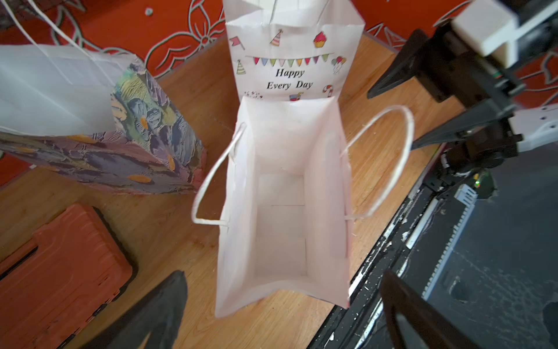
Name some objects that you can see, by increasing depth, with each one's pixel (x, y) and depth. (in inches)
white paper gift bag: [280, 50]; 12.5 in
floral paper gift bag: [114, 174]; 13.1 in

